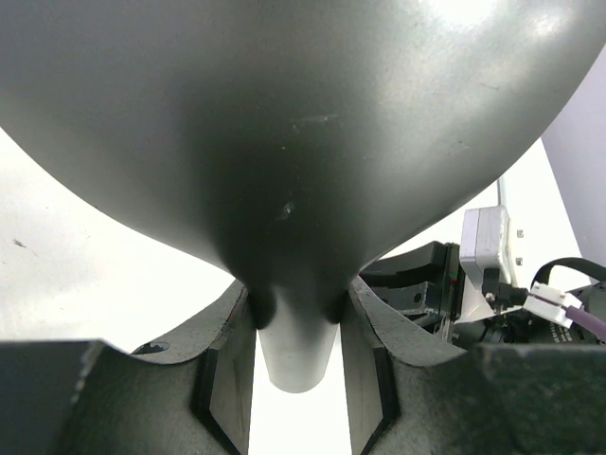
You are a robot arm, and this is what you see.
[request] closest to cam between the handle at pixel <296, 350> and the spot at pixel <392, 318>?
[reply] spot at pixel <392, 318>
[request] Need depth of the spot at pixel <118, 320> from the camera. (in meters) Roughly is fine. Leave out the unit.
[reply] 0.26
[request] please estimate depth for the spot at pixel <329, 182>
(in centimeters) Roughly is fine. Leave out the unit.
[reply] 8
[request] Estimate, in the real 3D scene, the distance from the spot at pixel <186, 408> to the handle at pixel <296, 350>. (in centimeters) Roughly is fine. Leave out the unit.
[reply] 8
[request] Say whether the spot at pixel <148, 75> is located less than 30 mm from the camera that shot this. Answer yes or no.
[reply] No
